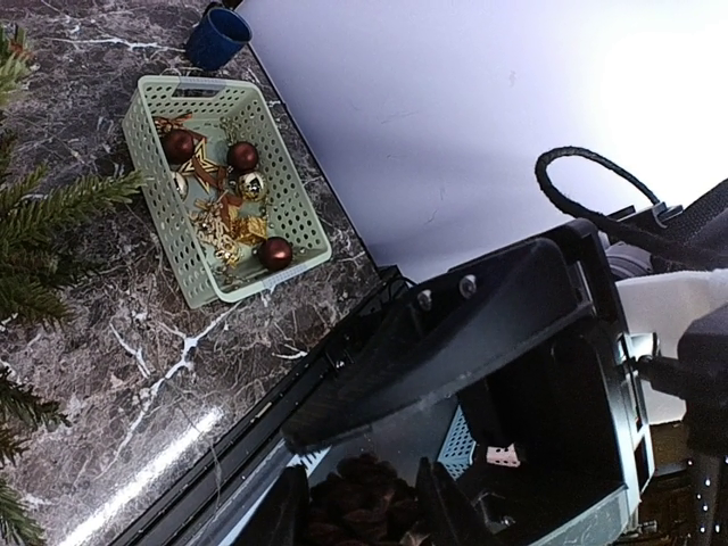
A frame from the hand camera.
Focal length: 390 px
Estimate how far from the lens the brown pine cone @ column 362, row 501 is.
83 millimeters
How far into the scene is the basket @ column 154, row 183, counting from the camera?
403 millimeters
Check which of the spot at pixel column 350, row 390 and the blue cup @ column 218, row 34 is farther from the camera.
the blue cup @ column 218, row 34
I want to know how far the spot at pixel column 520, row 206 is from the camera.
654 millimeters
